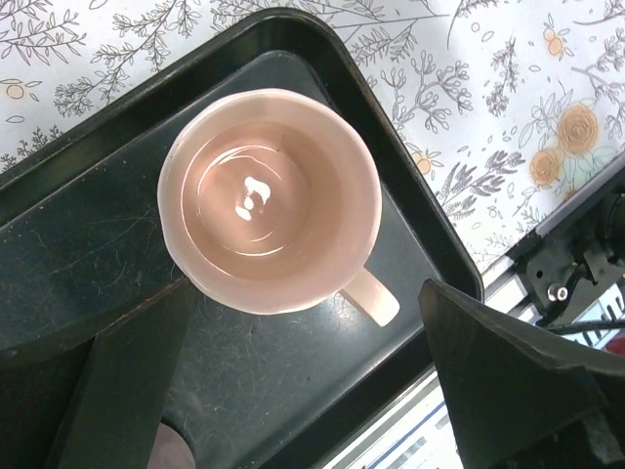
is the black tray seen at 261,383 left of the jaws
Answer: yes
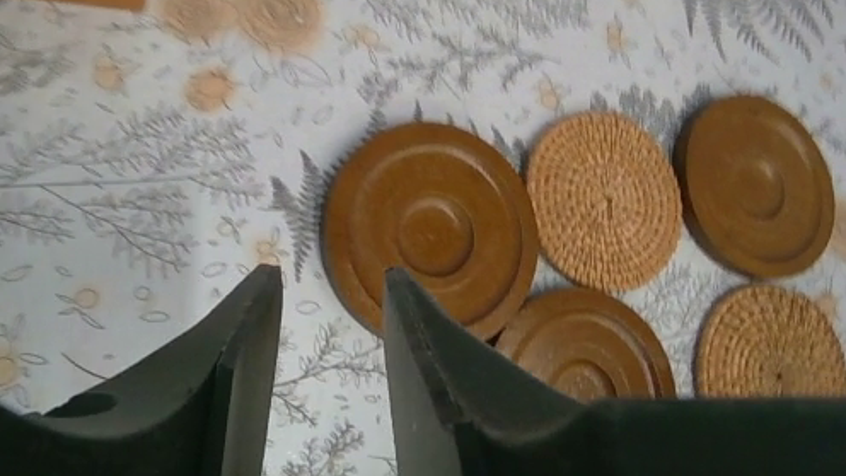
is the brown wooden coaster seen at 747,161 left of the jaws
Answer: no
